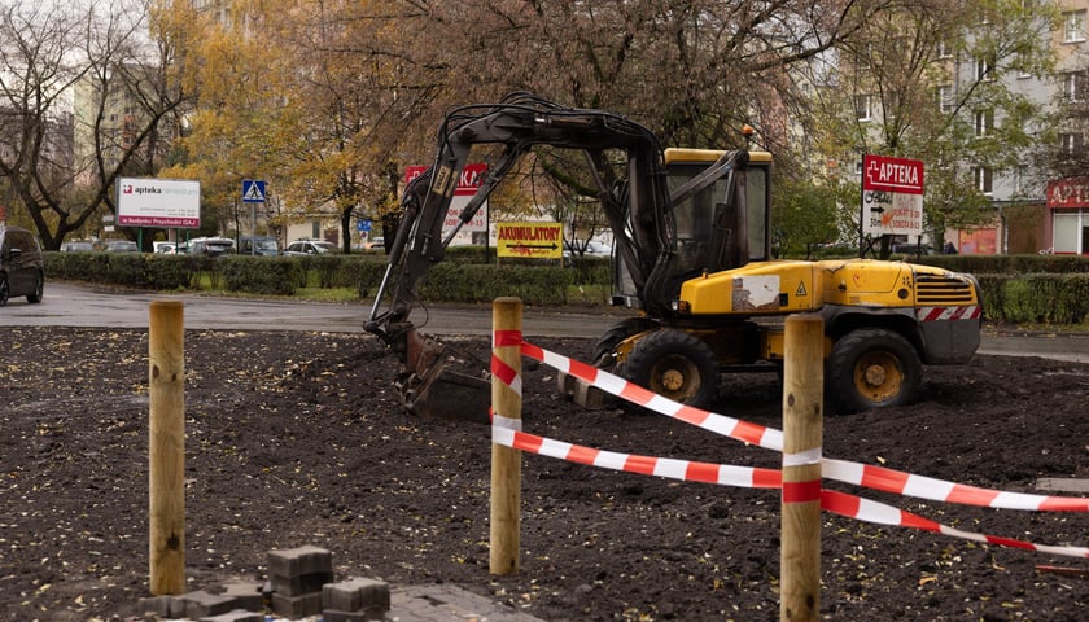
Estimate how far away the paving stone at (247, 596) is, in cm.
499.6
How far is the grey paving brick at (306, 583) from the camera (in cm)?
507.0
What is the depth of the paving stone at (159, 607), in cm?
502.3
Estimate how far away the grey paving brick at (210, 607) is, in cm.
488.7
